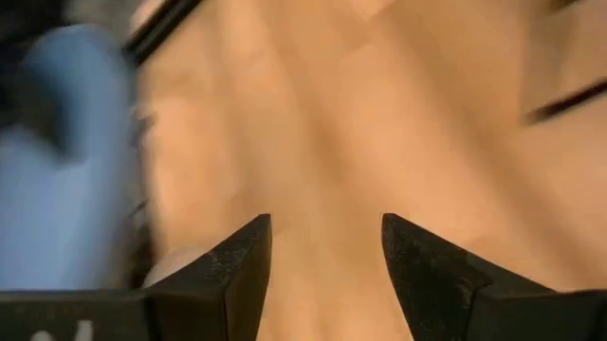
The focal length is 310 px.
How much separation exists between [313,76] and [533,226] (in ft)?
0.923

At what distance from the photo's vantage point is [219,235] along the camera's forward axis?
42.3 cm

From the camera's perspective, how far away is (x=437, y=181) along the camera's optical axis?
28.3cm

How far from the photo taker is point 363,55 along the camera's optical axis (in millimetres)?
358

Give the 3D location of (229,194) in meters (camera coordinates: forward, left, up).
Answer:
(0.430, 0.101, -0.031)

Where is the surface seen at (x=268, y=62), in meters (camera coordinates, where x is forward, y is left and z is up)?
(0.446, 0.049, 0.161)

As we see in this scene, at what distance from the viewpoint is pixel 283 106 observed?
0.411 metres

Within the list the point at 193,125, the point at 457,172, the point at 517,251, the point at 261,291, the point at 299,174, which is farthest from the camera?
the point at 193,125

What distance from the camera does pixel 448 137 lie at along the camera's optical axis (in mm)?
286

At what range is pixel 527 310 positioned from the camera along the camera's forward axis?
0.155 feet

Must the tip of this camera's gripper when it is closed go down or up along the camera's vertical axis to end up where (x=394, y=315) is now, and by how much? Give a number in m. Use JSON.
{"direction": "down", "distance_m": 0.111}

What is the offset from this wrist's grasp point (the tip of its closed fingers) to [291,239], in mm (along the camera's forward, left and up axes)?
(248, 23, -58)

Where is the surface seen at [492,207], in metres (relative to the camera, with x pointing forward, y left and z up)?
(0.254, -0.158, -0.029)

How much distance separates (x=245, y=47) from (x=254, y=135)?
159 millimetres

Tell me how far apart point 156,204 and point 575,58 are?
566 mm

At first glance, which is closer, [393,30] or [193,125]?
[393,30]

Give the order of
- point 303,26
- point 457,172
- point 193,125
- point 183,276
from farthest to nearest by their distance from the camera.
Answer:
point 193,125 > point 303,26 > point 457,172 > point 183,276

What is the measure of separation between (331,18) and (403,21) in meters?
0.100

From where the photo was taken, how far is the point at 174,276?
0.065 metres

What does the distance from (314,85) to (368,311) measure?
26.5cm

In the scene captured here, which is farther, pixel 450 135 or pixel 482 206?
pixel 450 135

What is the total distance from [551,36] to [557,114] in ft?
0.230

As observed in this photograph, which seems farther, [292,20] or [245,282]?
[292,20]

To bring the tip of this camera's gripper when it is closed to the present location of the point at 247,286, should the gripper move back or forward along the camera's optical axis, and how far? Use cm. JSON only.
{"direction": "back", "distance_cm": 3.5}

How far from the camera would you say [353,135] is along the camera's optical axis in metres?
0.342

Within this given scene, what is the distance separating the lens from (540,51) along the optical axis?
260 millimetres

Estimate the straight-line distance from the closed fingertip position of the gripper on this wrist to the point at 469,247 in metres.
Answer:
0.202
